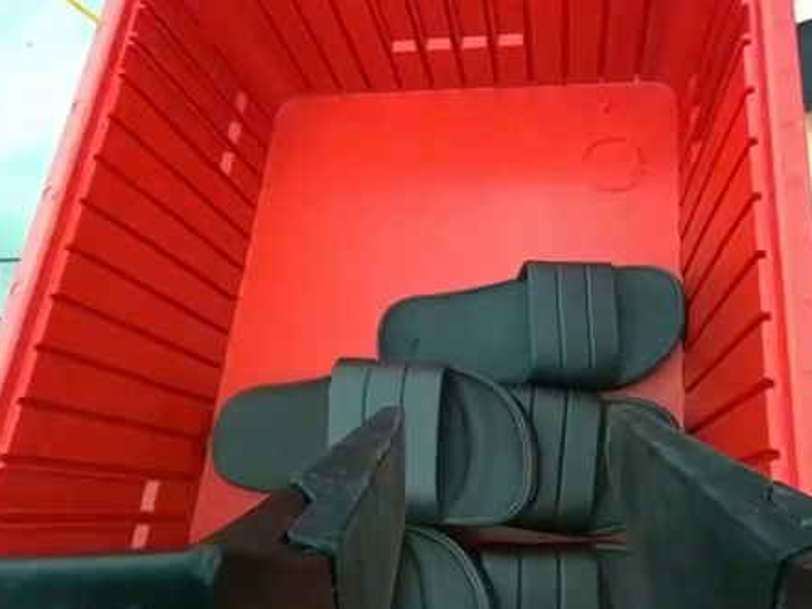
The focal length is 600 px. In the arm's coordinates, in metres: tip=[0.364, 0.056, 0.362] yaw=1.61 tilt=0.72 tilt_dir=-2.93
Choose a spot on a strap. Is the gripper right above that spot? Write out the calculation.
Strap: pixel (569, 287)
Spot straight below the gripper: (542, 513)
Offset right in the image ≈ 0.027 m
Offset up in the image ≈ 0.158 m
Image right, in the arm's axes = (cos(yaw), sin(yaw)) = (cos(1.61), sin(1.61)) = (-0.039, 0.999)
Image up, in the arm's axes = (-sin(yaw), cos(yaw)) = (-0.999, -0.039)
Move = offset right × image right + offset up × image up = 0.027 × (-0.039, 0.999) + 0.158 × (-0.999, -0.039) = (-0.159, 0.021) m
Target = tip + move = (0.364, 0.056) + (-0.159, 0.021) = (0.205, 0.077) m
Length of the move = √((-0.159)² + 0.021²) = 0.160 m
Lined up (within 0.02 m)? 0.160 ≥ 0.02, so no
